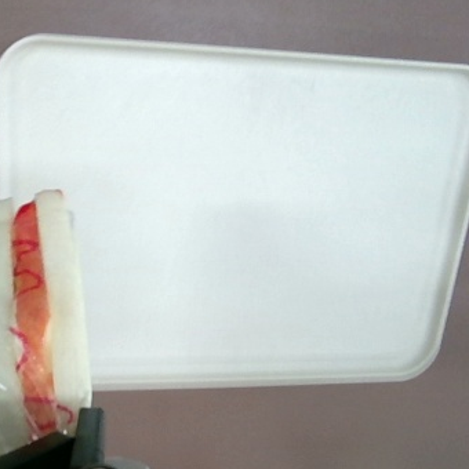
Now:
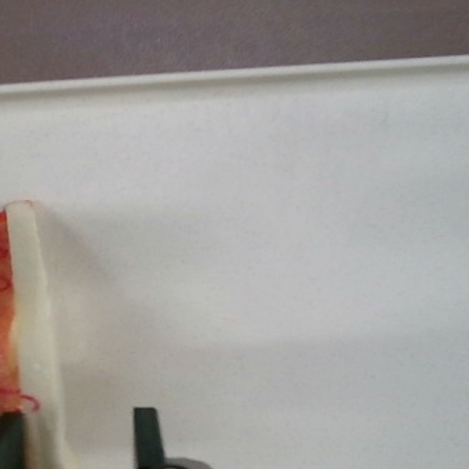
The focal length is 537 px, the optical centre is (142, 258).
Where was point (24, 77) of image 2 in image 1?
[116, 35]
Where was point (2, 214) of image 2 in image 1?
moved
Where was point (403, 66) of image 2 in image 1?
[326, 58]
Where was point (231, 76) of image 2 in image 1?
[232, 51]
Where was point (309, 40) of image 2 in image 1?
[277, 36]
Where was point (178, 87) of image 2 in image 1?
[202, 53]
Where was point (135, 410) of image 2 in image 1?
on the gripper
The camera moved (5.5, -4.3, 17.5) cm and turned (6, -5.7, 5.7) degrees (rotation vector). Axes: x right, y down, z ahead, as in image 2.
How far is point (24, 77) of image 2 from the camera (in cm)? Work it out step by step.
Match in image 1: (116, 35)
Lens distortion: small
Without the rotation = (116, 35) rotated by (-6, 5.7, -5.7) degrees = (151, 100)
Parallax in x = 151 - 24 = 127 px
Pixels from centre = 151 - 142 = 9 px
Depth = (focal length × move right - pixels from centre × move ahead) / parallax = (537 × 5.5 - 9 × 17.5) / 127 = (2953.5 - 157.5) / 127 = 2796 / 127 = 22.0 cm
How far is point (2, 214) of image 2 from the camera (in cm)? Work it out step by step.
Match in image 1: it moved, so can't triangulate
Depth by eye ≈ 20.3 cm
